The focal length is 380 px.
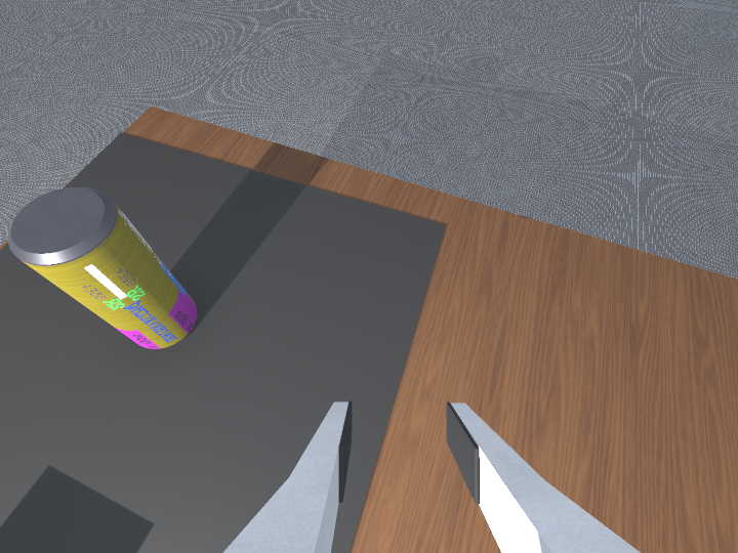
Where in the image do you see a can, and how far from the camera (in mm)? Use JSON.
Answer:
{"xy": [103, 264], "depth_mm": 207}

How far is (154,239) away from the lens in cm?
35.7

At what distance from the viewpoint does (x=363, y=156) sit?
1733 mm

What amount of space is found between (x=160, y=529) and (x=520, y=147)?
1941 millimetres

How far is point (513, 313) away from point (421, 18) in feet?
8.656

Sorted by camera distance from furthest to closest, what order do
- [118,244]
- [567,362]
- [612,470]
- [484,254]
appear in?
[484,254]
[567,362]
[612,470]
[118,244]

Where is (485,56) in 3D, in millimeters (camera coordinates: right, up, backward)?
(674, 1274, -2187)

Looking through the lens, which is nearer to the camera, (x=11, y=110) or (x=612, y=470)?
(x=612, y=470)

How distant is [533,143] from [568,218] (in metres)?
0.461

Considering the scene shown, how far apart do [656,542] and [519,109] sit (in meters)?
2.080

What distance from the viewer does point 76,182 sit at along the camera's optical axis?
0.389 metres

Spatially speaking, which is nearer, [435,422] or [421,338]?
[435,422]

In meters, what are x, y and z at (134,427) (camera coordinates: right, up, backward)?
(-0.170, -0.110, -0.274)

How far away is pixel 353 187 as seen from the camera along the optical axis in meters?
0.403

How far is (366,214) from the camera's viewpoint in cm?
38.2

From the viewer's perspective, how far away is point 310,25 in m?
2.289

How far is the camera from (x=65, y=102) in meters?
1.841

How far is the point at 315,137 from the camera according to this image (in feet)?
5.850
